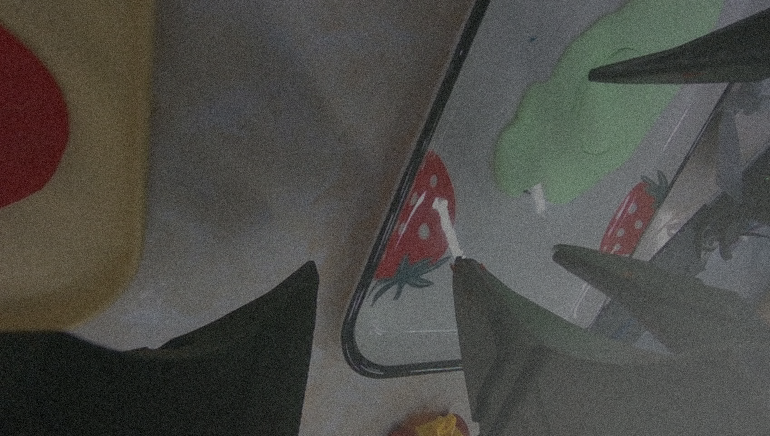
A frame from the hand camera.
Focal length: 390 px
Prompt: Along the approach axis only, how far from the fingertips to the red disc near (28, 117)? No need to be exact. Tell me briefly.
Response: 1 cm in the pointing direction.

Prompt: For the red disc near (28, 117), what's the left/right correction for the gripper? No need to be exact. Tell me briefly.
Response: Just about 10 cm to the left.

